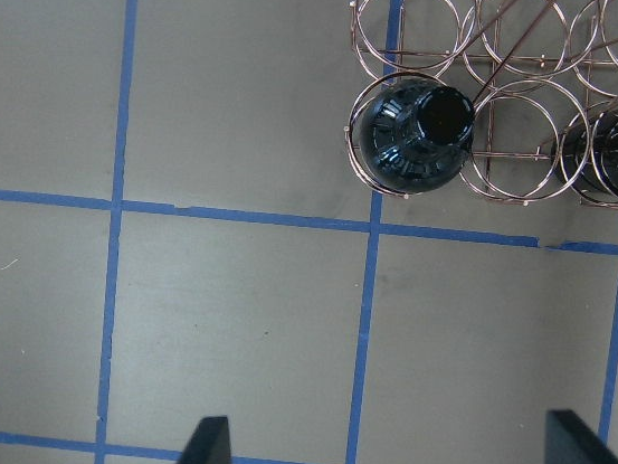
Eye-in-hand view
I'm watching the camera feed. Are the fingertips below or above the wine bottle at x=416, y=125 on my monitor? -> below
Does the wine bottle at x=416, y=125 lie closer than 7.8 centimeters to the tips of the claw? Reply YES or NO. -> NO
